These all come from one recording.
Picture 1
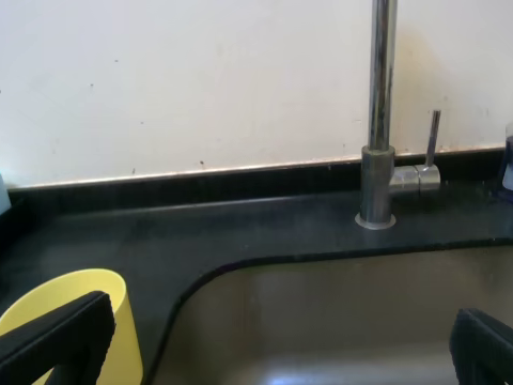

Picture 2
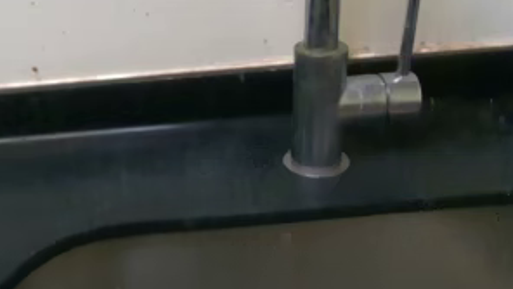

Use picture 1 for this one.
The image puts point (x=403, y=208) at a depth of 43.3 cm.
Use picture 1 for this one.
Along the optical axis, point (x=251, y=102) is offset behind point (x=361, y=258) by 9.1 cm.
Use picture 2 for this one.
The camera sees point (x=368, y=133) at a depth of 47.7 cm.
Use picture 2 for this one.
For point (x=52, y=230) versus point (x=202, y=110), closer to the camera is point (x=52, y=230).
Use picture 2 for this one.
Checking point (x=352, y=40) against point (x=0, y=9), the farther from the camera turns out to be point (x=352, y=40).
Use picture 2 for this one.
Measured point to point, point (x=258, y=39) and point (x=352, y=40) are 8.3 cm apart.
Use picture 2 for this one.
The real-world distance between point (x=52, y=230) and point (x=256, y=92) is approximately 21.1 cm.
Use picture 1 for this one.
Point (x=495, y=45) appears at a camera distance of 42.2 cm.
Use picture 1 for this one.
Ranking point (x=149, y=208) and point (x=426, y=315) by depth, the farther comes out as point (x=149, y=208).
